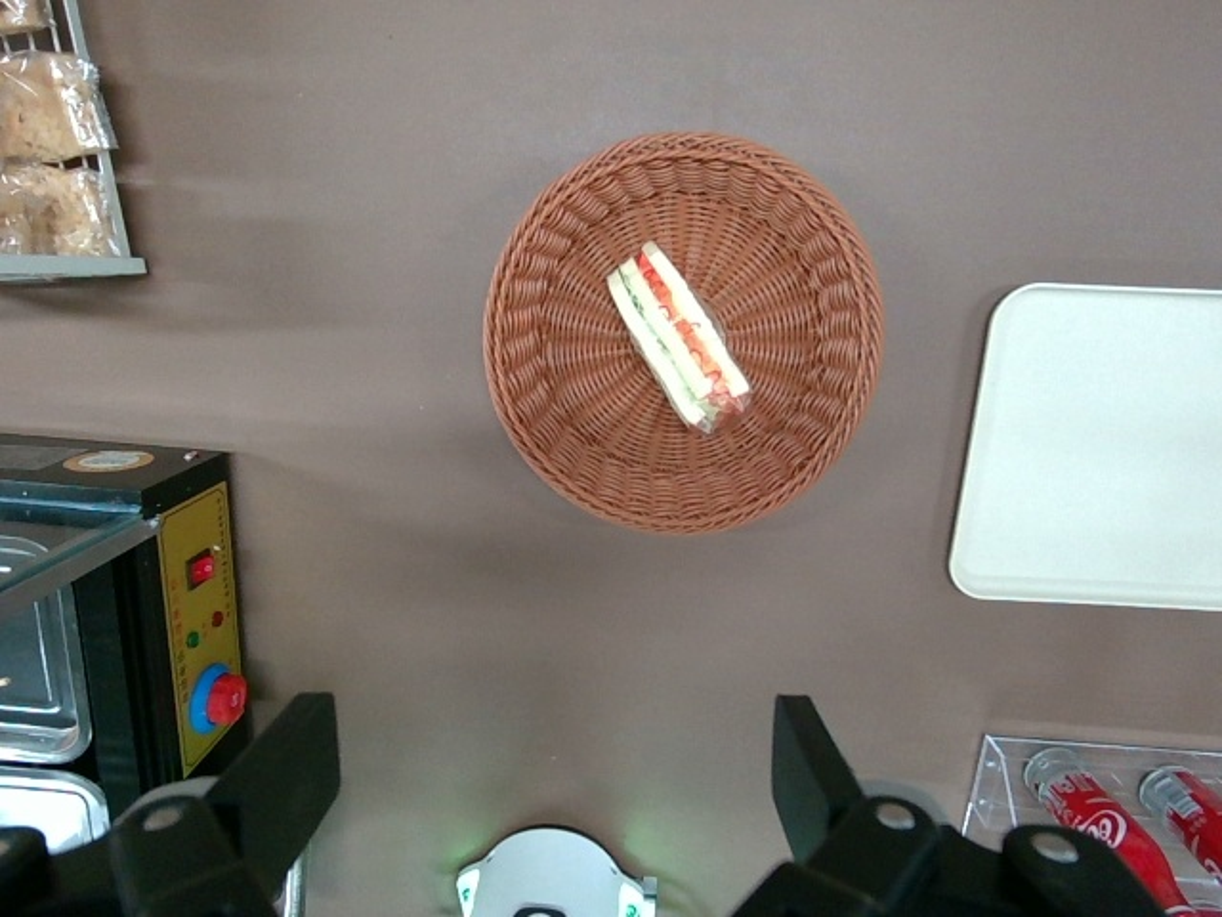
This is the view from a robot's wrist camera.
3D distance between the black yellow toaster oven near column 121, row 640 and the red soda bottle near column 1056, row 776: 0.787 m
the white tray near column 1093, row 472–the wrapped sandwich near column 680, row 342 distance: 0.378 m
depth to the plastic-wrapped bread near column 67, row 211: 0.550 m
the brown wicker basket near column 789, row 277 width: 0.289 m
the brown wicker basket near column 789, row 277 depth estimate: 0.569 m
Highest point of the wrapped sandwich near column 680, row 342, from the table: 0.131 m
